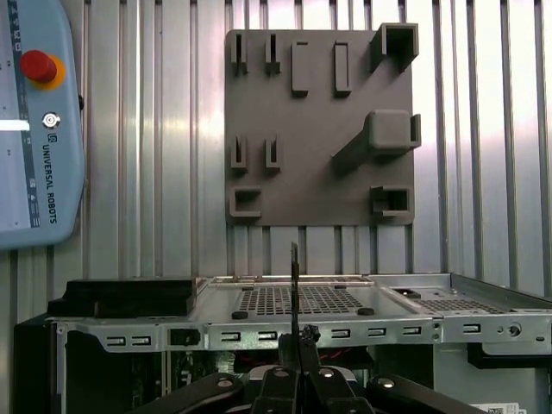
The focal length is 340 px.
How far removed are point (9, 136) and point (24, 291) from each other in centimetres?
16.4

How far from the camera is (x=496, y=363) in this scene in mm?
211

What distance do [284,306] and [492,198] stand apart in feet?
0.94

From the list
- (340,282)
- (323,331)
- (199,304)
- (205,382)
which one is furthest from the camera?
(340,282)

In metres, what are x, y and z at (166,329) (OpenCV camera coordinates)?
(-0.065, 0.071, 0.203)

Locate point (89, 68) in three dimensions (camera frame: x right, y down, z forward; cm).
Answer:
(-20.8, -15.9, 37.7)

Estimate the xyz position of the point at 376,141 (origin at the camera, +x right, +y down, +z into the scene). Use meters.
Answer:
(0.070, -0.048, 0.236)

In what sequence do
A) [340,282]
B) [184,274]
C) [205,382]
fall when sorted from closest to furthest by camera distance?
[205,382] < [340,282] < [184,274]

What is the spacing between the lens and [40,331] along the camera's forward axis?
0.659ft

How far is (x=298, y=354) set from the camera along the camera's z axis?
0.442ft

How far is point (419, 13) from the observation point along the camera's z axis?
1.277 ft

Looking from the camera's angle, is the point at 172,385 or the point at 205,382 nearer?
the point at 205,382

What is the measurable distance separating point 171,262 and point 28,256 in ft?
0.51

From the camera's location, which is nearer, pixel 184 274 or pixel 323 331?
pixel 323 331

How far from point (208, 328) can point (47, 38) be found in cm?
34.2

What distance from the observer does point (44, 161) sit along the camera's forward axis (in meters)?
0.34

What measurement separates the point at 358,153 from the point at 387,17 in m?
0.21

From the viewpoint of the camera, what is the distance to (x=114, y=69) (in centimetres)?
37.7

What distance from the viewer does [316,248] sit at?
1.233 ft

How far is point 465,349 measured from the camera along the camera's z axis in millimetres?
221

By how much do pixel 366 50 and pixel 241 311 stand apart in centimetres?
31.4

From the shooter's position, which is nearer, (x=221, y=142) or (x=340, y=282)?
(x=340, y=282)

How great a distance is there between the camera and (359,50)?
1.239 feet
